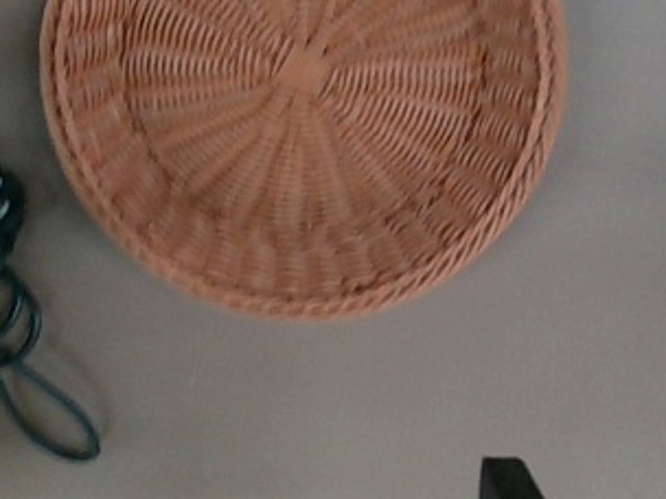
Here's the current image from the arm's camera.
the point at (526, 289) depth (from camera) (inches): 23.1
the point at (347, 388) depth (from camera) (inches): 24.1
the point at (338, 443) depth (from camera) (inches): 24.8
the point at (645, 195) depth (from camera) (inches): 22.1
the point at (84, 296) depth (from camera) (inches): 22.8
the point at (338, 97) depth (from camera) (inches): 20.2
